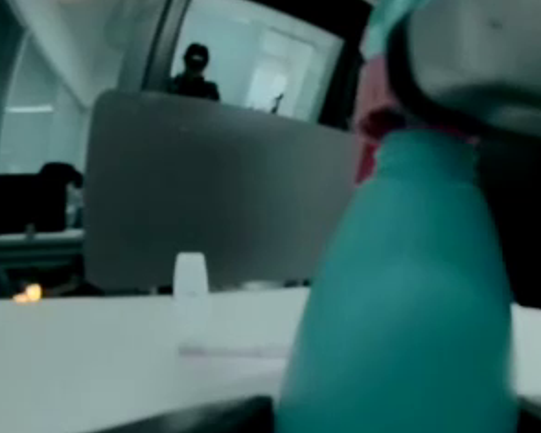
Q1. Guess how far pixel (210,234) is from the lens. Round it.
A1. 39 cm

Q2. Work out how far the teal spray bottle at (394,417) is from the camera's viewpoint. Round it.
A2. 4 cm

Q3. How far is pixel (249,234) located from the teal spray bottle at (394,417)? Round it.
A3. 36 cm

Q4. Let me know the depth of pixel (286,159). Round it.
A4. 41 cm

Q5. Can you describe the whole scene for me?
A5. A large teal bottle with a pinkish-red part at its top fills the right side of the view, in front of a white tabletop. A grey panel stands behind the table, with a bright, glassy indoor area beyond it. The image is rather blurry, and a dark figure-like shape shows above the panel.

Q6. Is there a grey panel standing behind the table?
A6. Yes, a grey panel stands behind the table.

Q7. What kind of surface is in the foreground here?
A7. A white tabletop.

